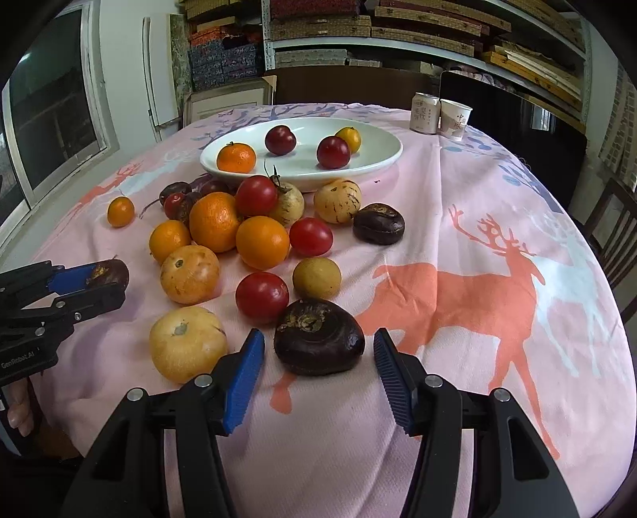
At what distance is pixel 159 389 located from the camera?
0.103m

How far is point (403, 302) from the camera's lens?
0.148 meters

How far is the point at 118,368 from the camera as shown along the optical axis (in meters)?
0.104

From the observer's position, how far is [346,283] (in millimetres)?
160

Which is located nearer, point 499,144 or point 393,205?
point 393,205

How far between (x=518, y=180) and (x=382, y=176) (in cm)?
24.4

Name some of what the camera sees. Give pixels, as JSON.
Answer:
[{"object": "glossy white ceramic plate", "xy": [382, 154]}]

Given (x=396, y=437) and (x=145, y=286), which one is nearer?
(x=396, y=437)

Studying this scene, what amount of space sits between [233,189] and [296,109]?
509 mm

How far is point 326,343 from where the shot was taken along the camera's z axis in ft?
0.365

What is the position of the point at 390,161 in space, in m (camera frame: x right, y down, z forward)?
(0.069, -0.108, 0.218)

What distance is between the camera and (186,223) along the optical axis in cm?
18.7

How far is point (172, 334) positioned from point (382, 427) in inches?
4.27

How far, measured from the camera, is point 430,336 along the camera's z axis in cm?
12.6

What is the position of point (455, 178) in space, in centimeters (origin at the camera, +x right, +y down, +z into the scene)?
(17.7, -12.3, 27.1)

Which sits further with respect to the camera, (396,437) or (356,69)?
(356,69)

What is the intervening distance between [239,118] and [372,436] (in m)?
0.691

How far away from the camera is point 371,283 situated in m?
0.159
